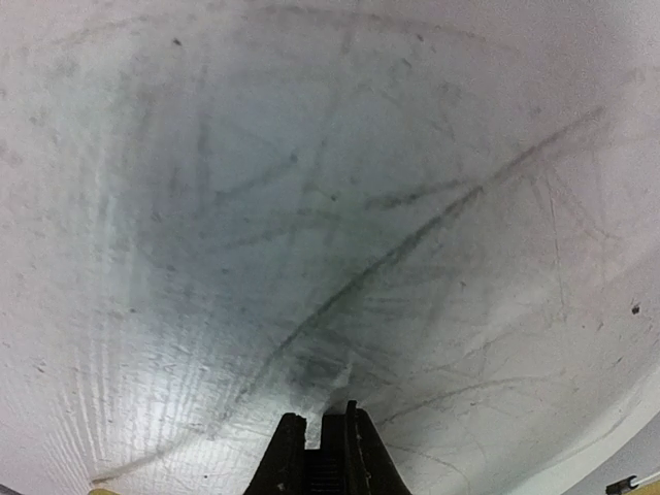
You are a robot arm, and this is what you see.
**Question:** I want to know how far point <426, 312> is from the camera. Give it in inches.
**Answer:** I'd estimate 3.4 in.

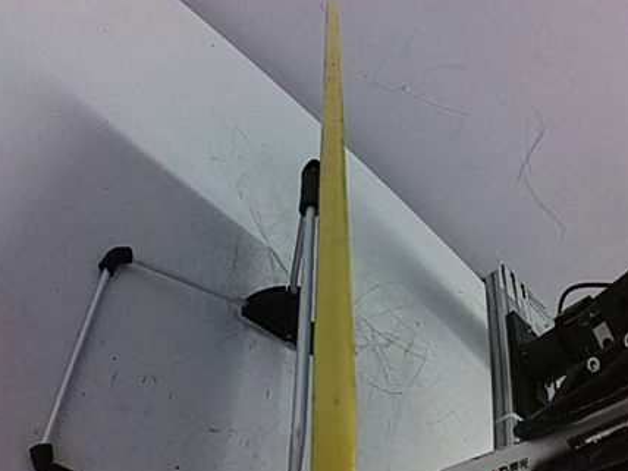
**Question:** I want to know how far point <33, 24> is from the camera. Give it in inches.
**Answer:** I'd estimate 15.2 in.

